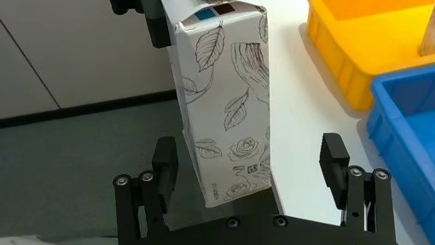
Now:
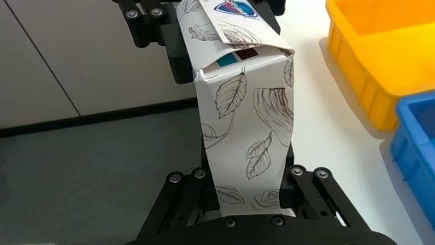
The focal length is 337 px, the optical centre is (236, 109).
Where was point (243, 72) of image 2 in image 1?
[221, 25]
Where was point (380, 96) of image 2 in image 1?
[356, 75]
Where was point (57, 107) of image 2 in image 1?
[36, 100]
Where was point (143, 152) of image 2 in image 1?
[126, 144]
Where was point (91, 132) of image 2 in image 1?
[72, 125]
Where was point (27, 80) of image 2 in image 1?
[3, 72]
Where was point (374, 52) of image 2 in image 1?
[351, 36]
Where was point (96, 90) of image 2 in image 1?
[76, 81]
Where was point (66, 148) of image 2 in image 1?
[46, 142]
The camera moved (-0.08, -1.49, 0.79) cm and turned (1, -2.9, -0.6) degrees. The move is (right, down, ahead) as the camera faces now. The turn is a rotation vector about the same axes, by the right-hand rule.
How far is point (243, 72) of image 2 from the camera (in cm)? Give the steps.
Same point in image 1: (221, 25)
Lens distortion: small
With the camera's turn undone = (221, 25) rotated by (-1, 2.9, 0.6) degrees = (239, 31)
Disparity in y = 31 - 72 = -41 px
Pixels from centre = 31 - 109 = -78 px
Depth = (focal length * move down - pixels from centre * move ahead) / disparity = (337 * (-1.49) - (-78) * 0.79) / (-41) = (-502.13 - (-61.62)) / (-41) = -440.51 / (-41) = 10.7 cm
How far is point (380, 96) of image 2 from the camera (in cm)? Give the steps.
Same point in image 1: (356, 75)
Lens distortion: small
With the camera's turn undone = (356, 75) rotated by (-1, 2.9, 0.6) degrees = (376, 82)
Disparity in y = 82 - 96 = -14 px
Pixels from centre = 82 - 109 = -27 px
Depth = (focal length * move down - pixels from centre * move ahead) / disparity = (337 * (-1.49) - (-27) * 0.79) / (-14) = (-502.13 - (-21.33)) / (-14) = -480.8 / (-14) = 34.3 cm
